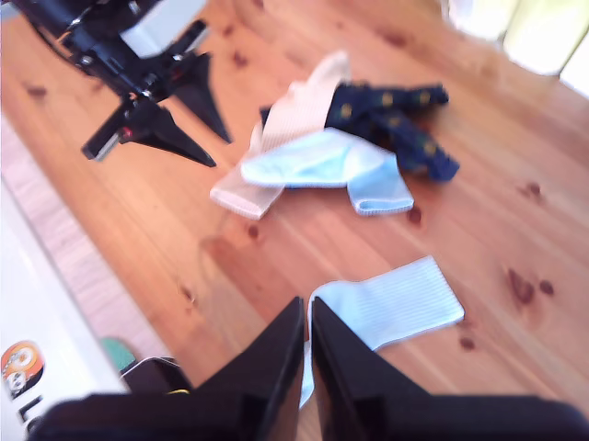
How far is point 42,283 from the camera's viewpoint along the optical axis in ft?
1.375

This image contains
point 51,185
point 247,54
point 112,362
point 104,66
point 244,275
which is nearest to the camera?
point 104,66

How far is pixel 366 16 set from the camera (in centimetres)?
68.1

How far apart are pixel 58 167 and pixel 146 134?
0.245m

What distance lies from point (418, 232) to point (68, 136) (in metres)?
0.456

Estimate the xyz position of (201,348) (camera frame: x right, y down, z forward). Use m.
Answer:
(-0.095, 0.120, 0.397)

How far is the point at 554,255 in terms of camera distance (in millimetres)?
448

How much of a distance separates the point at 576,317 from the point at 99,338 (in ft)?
1.525

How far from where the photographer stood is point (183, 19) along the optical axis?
28.3cm

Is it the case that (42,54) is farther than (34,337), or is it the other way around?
(42,54)

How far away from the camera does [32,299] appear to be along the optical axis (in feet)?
1.337

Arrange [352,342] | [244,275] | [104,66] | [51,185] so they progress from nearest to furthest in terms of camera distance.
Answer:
[352,342], [104,66], [244,275], [51,185]

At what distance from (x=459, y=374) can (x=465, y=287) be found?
8.9 centimetres

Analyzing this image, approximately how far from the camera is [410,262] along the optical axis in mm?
443

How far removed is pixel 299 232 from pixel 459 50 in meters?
0.402

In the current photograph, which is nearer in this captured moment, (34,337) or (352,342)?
(352,342)

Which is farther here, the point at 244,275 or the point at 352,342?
the point at 244,275

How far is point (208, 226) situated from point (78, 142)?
22.0cm

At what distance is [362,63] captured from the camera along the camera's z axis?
61.8 cm

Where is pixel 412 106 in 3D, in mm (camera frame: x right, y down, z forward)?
(140, -146, 523)

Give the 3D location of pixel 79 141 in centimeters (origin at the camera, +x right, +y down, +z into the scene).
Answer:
(-28.4, -10.4, 53.8)

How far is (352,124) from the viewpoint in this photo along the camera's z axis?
1.641ft

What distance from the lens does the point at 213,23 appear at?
672 millimetres
